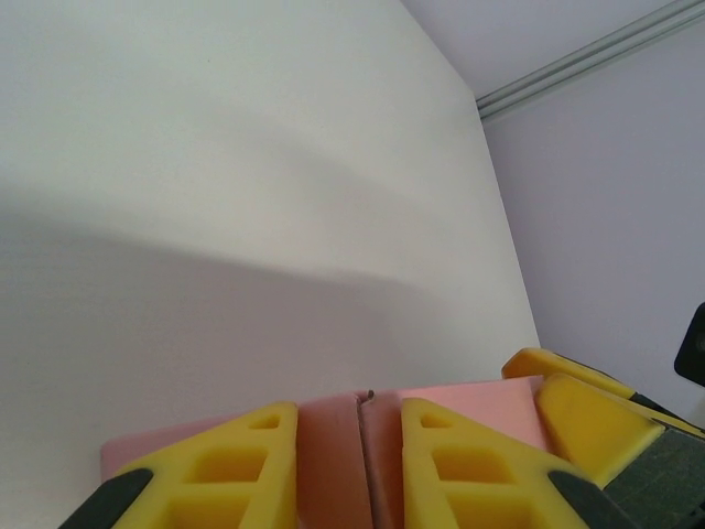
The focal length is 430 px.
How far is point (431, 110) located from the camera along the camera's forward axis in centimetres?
47.0

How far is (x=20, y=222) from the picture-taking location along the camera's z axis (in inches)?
4.97

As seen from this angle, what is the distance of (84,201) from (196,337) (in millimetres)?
61

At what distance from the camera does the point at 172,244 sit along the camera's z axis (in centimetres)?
16.6

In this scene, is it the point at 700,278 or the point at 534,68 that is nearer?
the point at 700,278

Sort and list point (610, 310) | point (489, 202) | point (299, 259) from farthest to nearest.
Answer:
point (610, 310), point (489, 202), point (299, 259)

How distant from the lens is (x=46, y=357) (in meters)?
0.123

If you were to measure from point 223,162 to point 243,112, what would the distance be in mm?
37

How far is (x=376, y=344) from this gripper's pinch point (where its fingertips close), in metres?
0.171

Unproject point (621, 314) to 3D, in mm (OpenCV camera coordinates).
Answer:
(415, 76, 650)

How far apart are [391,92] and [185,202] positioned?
0.892ft

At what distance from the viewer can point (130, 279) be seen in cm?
14.9

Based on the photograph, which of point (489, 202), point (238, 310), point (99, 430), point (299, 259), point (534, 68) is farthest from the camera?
point (534, 68)

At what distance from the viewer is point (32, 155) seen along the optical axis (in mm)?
134

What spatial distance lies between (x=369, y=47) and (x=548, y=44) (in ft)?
1.636

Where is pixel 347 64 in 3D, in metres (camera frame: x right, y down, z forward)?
(-0.001, -0.155, 0.333)

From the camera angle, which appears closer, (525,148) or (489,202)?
(489,202)

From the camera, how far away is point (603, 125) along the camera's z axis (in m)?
0.701

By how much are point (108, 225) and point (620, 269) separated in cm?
71.7

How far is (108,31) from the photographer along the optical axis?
0.167 m

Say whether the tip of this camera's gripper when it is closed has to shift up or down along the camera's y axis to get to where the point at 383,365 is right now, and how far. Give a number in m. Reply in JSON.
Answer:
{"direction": "down", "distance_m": 0.027}

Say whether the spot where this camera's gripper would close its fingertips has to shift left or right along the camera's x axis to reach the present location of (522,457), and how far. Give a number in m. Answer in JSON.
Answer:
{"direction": "right", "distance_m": 0.024}

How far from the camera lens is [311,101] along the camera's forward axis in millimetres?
275

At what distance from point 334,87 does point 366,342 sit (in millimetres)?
179

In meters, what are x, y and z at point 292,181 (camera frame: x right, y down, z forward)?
(-0.031, -0.046, 0.238)

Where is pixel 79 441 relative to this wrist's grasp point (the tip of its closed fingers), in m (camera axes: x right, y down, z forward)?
(-0.080, 0.016, 0.030)

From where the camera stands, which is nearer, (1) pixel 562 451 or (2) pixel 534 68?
(1) pixel 562 451
